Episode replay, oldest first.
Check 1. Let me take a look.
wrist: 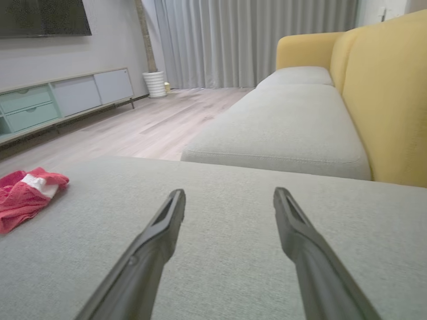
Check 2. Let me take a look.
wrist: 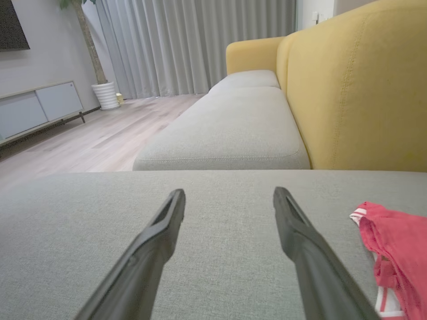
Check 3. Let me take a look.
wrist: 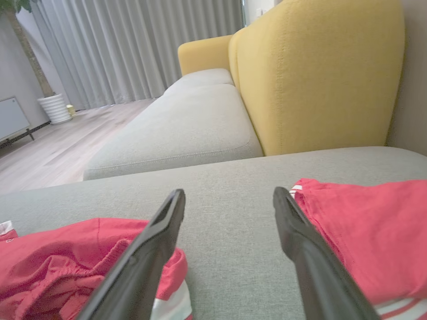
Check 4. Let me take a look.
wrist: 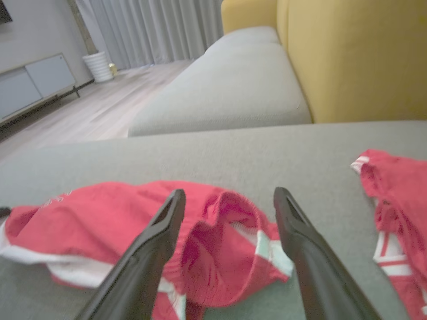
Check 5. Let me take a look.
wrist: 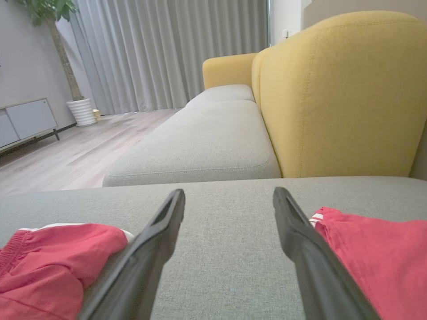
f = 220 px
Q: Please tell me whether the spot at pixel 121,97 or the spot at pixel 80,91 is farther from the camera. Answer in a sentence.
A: When the spot at pixel 121,97 and the spot at pixel 80,91 are compared by camera distance, the farther is the spot at pixel 121,97.
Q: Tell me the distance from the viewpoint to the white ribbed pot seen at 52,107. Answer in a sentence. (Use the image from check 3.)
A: The distance between the lens and the white ribbed pot seen at 52,107 is 3102mm.
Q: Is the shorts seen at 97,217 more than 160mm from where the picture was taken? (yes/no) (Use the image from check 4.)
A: yes
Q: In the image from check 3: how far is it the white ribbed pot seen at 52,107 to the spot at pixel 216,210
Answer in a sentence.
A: Taking depth into account, the white ribbed pot seen at 52,107 and the spot at pixel 216,210 are 3630mm apart.
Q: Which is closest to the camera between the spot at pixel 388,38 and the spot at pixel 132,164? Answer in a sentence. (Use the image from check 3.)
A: Comparing the spot at pixel 388,38 with the spot at pixel 132,164, the nearer to the camera is the spot at pixel 388,38.
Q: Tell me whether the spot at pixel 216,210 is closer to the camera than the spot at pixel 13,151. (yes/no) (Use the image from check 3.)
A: yes
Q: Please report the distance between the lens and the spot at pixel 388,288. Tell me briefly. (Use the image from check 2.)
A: The spot at pixel 388,288 is at a depth of 191mm.
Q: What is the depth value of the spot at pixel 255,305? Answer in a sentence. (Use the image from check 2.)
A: The z-distance from the camera to the spot at pixel 255,305 is 204mm.
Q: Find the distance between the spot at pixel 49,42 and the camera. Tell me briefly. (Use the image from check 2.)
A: The spot at pixel 49,42 is at a depth of 2766mm.
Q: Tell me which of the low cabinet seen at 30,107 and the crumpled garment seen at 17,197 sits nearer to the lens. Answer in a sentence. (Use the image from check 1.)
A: Out of the low cabinet seen at 30,107 and the crumpled garment seen at 17,197, closest to the camera is the crumpled garment.
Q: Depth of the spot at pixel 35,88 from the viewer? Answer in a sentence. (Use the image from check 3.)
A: The photo places the spot at pixel 35,88 at a depth of 3098mm.
